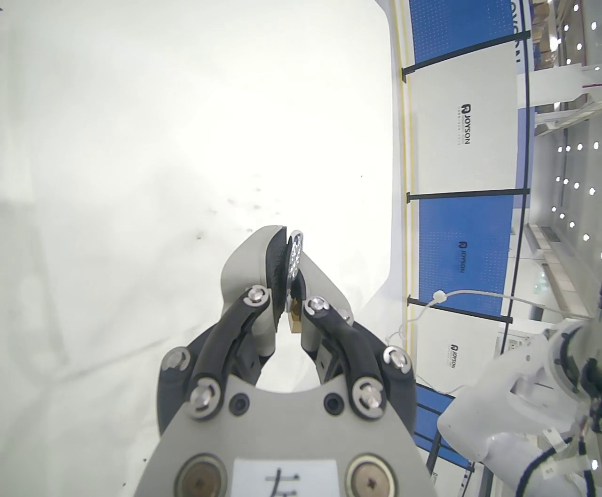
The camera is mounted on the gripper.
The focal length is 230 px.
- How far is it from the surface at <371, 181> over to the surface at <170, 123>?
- 0.371 m
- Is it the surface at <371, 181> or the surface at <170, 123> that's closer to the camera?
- the surface at <170, 123>
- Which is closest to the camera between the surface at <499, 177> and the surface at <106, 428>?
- the surface at <106, 428>
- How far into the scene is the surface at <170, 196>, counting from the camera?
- 0.165 m
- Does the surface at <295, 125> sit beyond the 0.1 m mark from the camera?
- yes
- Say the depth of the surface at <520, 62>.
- 1.767 m
